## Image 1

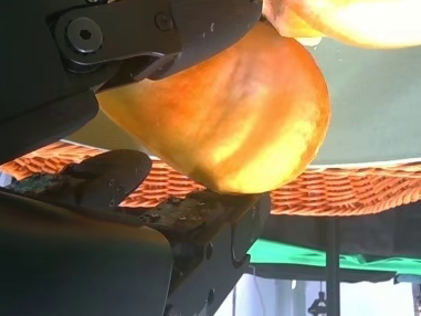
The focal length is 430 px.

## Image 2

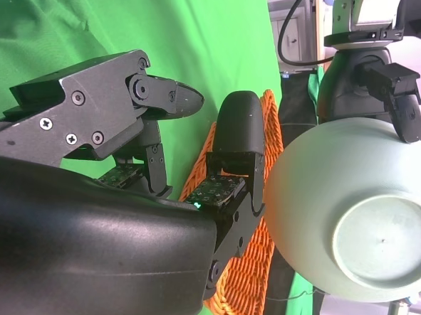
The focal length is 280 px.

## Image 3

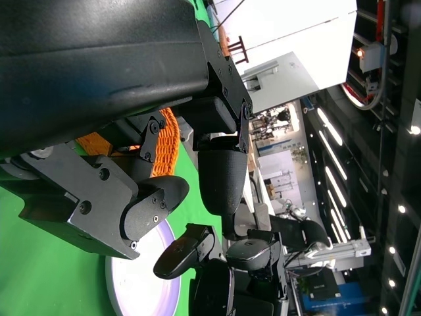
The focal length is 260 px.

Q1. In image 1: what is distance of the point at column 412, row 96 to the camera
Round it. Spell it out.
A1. twenty centimetres

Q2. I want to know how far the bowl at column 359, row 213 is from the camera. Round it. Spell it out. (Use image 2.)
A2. twenty-three centimetres

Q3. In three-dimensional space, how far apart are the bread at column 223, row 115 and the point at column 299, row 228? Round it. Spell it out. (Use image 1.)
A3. seventy-six centimetres

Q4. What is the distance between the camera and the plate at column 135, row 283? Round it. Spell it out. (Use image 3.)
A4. forty centimetres

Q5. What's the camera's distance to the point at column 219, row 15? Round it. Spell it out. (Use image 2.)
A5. forty-one centimetres

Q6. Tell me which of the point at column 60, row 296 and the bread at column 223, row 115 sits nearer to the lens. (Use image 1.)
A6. the point at column 60, row 296

